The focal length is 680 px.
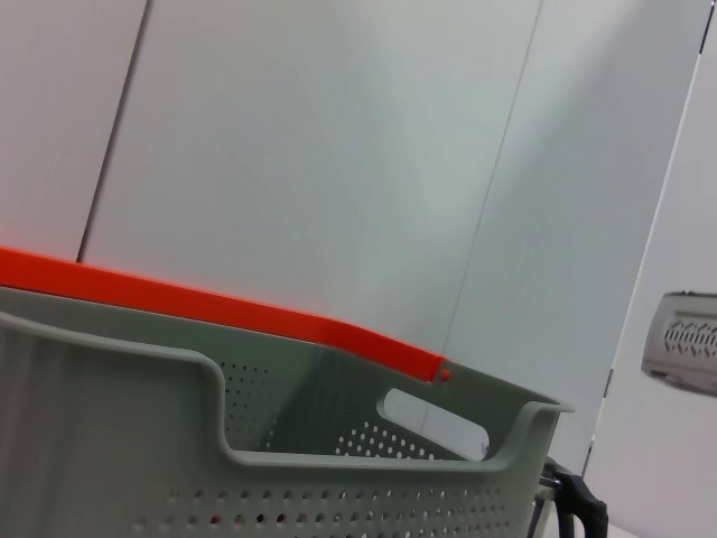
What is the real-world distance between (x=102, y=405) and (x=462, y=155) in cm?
55.1

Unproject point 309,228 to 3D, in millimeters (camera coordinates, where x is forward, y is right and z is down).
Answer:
(598, -36, -40)

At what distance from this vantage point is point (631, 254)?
989mm

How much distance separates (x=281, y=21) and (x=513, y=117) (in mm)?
322

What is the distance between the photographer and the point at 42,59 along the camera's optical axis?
0.43 metres

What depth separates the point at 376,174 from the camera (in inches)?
25.25

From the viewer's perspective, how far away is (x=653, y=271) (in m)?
0.98

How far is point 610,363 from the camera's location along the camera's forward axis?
3.282 feet

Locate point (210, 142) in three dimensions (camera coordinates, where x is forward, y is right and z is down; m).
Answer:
(0.522, -0.107, -0.100)

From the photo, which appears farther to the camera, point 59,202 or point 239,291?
point 239,291

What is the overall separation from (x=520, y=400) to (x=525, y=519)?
0.08 meters

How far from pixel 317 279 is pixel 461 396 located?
174 mm

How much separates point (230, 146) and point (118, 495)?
340 mm

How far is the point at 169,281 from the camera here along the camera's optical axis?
0.52m

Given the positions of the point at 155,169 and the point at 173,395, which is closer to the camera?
the point at 173,395

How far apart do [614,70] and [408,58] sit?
37.2 cm

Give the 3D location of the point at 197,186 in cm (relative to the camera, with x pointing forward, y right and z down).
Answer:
(52.0, -11.6, -6.6)

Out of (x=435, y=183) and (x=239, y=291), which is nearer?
(x=239, y=291)

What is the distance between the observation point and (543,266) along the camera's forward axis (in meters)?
0.85

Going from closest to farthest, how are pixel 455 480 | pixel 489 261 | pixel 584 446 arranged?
pixel 455 480 < pixel 489 261 < pixel 584 446

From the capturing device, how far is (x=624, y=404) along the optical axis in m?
0.97

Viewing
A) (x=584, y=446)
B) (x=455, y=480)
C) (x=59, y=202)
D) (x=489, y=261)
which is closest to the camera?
(x=455, y=480)

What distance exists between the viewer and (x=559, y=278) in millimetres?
877
